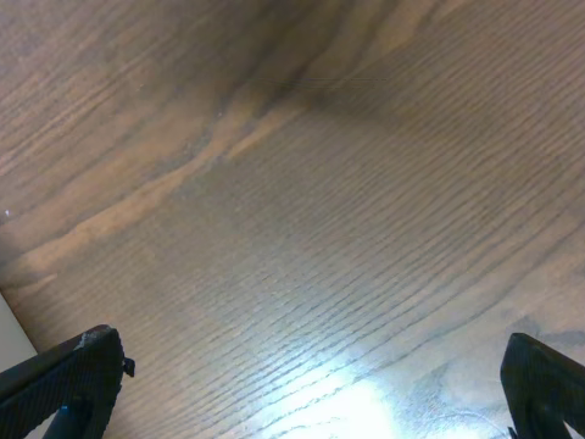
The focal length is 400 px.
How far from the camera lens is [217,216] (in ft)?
0.832

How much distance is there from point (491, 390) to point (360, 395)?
3.19 inches

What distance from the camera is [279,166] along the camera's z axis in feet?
0.811

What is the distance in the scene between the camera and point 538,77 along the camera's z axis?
22.6 centimetres

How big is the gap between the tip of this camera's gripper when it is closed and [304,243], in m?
0.154

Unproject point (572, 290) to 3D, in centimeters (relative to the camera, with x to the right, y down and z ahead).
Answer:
(16.8, 4.3, 23.0)

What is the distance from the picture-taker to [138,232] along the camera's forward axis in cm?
26.0

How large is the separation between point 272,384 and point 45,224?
0.183m

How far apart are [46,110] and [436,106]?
0.250m

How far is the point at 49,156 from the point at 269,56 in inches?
6.28

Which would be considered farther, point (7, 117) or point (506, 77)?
point (7, 117)

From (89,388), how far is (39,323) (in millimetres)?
227

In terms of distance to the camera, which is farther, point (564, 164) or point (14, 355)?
point (14, 355)

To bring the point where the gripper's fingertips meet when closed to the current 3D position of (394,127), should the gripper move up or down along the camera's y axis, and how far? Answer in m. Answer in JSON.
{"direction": "up", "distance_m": 0.090}

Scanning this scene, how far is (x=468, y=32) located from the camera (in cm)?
22.9

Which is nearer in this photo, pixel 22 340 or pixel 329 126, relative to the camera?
pixel 329 126

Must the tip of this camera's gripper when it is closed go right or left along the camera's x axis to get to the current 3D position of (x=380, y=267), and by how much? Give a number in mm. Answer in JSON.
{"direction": "right", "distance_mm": 51}

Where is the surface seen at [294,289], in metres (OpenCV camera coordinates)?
(0.001, 0.044, 0.250)

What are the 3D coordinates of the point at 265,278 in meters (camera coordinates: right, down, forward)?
(-0.017, 0.037, 0.252)

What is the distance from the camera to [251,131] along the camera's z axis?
248 mm

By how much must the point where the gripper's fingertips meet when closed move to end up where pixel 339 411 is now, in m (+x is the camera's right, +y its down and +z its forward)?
(0.027, 0.088, 0.156)

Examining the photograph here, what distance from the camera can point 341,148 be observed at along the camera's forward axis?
0.794 feet

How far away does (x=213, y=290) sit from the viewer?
25.6 cm

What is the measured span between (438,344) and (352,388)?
60 mm

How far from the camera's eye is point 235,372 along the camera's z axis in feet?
0.844
